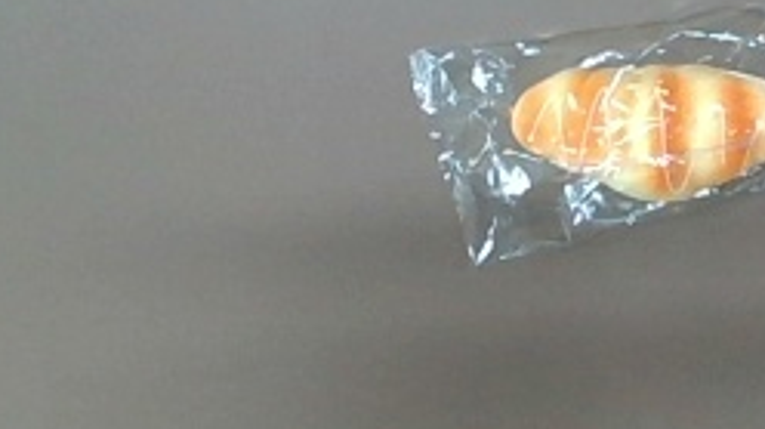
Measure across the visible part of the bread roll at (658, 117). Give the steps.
Actual size ~ 6.1 cm
Endpoints: (658, 66), (658, 199)
Size in pixels = 199 - 66 = 133 px
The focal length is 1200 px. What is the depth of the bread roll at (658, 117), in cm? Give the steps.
Depth = focal length * actual size / size in pixels = 1200 * 6.1 / 133 = 55.0 cm
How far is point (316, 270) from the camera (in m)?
0.572
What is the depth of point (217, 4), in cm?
55.9
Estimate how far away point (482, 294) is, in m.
0.572
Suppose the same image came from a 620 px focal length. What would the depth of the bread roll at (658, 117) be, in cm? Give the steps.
Depth = focal length * actual size / size in pixels = 620 * 6.1 / 133 = 28.4 cm
